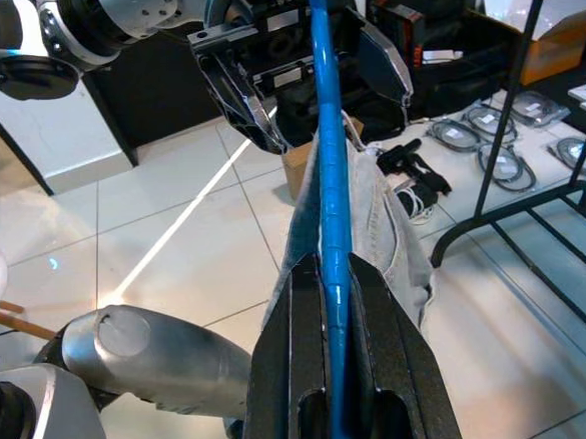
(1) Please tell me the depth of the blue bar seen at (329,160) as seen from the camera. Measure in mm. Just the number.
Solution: 119
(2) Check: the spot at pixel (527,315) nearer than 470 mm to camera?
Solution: No
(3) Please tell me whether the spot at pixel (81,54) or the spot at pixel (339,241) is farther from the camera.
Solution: spot at pixel (81,54)
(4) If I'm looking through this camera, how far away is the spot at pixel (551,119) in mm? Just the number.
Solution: 1484
